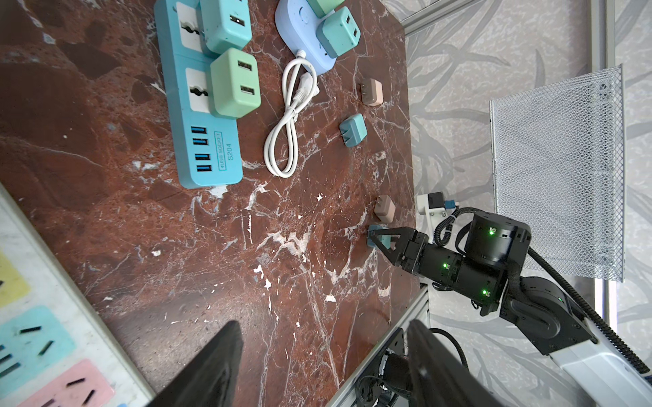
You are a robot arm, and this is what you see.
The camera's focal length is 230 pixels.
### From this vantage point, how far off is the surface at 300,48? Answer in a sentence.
The range from the camera to the surface at 300,48 is 12.2 inches.

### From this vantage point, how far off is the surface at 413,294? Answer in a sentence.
The range from the camera to the surface at 413,294 is 25.7 inches.

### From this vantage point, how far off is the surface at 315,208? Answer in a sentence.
The range from the camera to the surface at 315,208 is 14.1 inches.

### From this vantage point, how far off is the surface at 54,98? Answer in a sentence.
The range from the camera to the surface at 54,98 is 6.3 inches.

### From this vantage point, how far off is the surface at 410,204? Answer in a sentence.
The range from the camera to the surface at 410,204 is 25.4 inches.

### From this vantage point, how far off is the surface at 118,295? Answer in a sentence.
The range from the camera to the surface at 118,295 is 7.2 inches.

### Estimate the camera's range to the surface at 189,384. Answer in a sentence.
Seen from the camera, the surface at 189,384 lies at a depth of 2.5 inches.

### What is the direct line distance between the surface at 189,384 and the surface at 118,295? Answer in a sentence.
The surface at 189,384 and the surface at 118,295 sit about 7.0 inches from each other.

